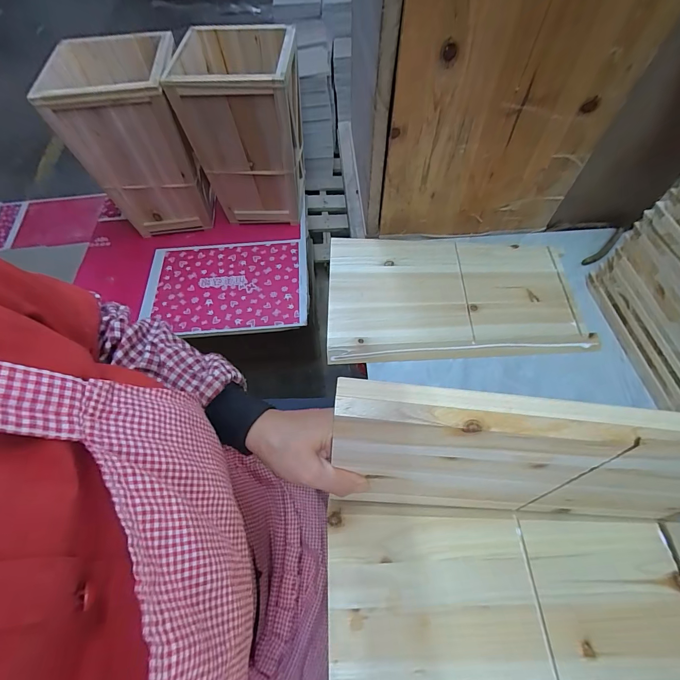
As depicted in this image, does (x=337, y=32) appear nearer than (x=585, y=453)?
No

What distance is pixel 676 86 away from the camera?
41.8cm

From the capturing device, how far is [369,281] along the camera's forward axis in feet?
1.759

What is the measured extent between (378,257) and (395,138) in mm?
168

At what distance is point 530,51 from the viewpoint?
1.245ft

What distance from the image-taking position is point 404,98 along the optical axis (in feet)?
1.349

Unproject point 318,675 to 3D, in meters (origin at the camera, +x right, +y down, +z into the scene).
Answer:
(-0.027, 0.417, 0.435)

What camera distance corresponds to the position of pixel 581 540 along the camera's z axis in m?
0.361

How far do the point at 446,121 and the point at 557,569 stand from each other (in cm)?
52.0

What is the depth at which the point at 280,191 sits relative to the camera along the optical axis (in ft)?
3.030

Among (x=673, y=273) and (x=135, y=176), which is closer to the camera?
(x=673, y=273)

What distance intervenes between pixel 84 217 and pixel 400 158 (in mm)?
1673

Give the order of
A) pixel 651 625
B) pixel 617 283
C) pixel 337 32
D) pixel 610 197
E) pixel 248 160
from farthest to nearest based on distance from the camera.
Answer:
pixel 337 32
pixel 248 160
pixel 610 197
pixel 617 283
pixel 651 625

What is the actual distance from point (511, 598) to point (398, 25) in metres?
0.590

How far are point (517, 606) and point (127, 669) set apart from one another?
33.6 centimetres

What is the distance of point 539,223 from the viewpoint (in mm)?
597

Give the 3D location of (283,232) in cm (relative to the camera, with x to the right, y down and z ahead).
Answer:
(-16.3, -31.3, 101.5)

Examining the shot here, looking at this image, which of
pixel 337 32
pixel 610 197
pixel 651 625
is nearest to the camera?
pixel 651 625

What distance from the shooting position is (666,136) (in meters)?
0.469

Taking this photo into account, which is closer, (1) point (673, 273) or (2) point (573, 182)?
(1) point (673, 273)

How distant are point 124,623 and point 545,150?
0.638 m

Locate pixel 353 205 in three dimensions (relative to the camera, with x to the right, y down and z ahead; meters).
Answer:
(0.025, -0.255, 0.666)

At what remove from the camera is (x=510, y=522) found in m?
0.371
